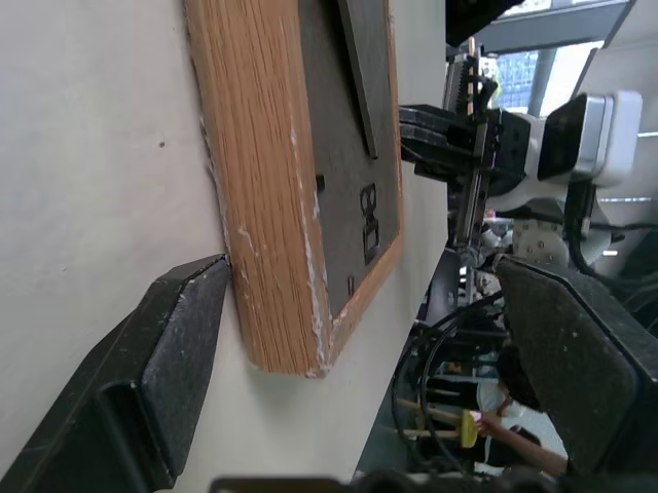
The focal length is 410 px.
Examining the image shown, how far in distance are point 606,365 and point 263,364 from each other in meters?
0.081

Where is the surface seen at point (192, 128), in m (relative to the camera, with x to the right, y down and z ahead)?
(-0.033, -0.029, 0.098)

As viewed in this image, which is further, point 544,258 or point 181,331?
point 544,258

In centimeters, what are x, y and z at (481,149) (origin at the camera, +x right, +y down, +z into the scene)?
(8.8, -5.7, 23.2)

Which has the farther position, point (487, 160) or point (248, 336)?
point (487, 160)

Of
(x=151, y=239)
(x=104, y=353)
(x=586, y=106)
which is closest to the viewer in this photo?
(x=104, y=353)

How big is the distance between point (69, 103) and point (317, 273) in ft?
0.203

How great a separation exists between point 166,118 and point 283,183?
0.030 m

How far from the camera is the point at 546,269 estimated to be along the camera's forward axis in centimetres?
8.7

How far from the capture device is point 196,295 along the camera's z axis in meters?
0.079

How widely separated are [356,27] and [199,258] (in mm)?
91

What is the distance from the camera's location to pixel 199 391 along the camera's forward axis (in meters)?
0.080

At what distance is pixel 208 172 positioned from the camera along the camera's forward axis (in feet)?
0.335

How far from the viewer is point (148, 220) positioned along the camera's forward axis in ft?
0.289

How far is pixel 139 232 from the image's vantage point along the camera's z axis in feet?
0.283

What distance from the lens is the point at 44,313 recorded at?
0.070 m

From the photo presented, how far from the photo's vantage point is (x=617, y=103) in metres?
0.198

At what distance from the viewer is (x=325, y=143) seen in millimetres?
104

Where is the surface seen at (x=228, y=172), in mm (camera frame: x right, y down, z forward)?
(-24, -18, 98)

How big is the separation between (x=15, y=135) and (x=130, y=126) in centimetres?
2.2

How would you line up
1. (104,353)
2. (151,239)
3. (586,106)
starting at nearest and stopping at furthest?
(104,353) → (151,239) → (586,106)

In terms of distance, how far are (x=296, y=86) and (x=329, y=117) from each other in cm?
2.6

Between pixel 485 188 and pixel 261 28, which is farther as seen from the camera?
pixel 485 188
